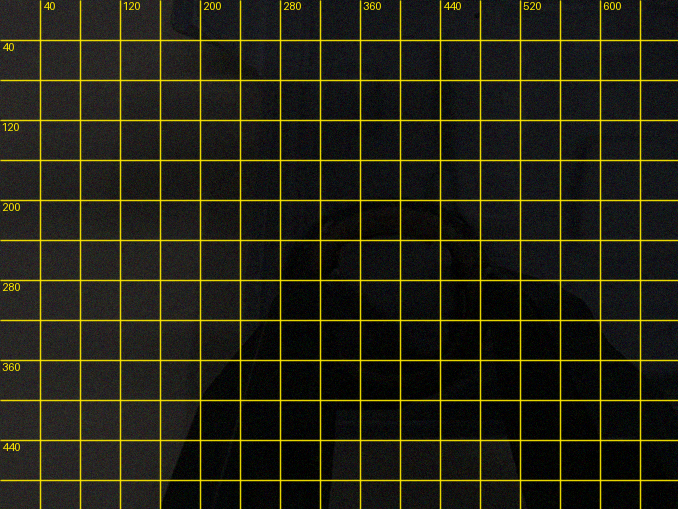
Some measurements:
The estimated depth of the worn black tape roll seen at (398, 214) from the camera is 0.111 m.
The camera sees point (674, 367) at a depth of 0.105 m.
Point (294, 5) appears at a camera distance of 0.134 m.
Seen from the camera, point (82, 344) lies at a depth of 0.124 m.
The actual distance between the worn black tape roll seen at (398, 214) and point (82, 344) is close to 0.080 m.
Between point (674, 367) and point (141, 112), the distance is 0.147 m.
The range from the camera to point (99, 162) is 0.140 m.
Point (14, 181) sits 0.140 m from the camera.
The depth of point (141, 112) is 0.144 m.
